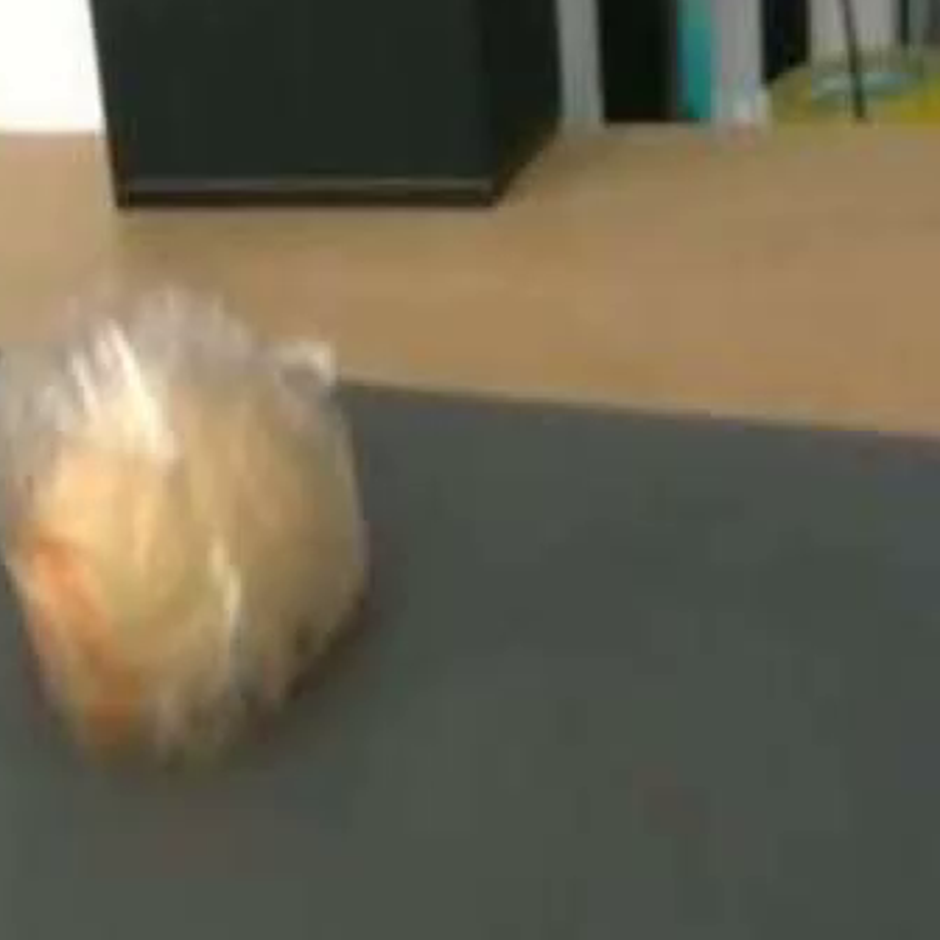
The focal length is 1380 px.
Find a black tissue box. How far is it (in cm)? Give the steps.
Position in the image: (342, 46)
Opposite edges: (103, 79), (554, 36)
Span in the image = √((554 - 103)² + (79 - 36)²) = 453 px
Physical span ≈ 22.1 cm
Depth = focal length × physical span / span in the image = 1380 × 22.1 / 453 = 67.3 cm
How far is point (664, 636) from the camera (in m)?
0.331
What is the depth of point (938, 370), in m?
0.417
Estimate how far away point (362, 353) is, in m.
0.489
